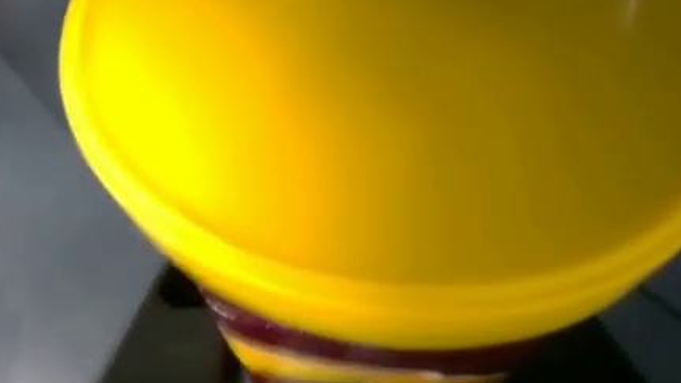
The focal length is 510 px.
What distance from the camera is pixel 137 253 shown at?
26.6 centimetres

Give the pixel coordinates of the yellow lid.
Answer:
(405,110)

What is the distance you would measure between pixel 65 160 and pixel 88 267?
73 mm

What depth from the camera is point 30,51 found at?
13.32 inches

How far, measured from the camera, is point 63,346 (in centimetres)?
24.2

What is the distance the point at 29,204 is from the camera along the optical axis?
0.918 feet

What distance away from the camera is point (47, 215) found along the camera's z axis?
27.7 centimetres

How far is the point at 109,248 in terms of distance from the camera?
26.7cm

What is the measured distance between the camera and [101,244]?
269 millimetres

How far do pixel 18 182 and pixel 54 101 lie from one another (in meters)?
0.061

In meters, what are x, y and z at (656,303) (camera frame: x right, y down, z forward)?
(0.149, 0.053, 0.258)

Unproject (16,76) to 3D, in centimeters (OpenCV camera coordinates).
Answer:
(-21.8, -7.7, 32.7)

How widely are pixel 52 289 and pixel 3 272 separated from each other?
0.101 ft

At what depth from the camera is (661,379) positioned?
24.3 cm
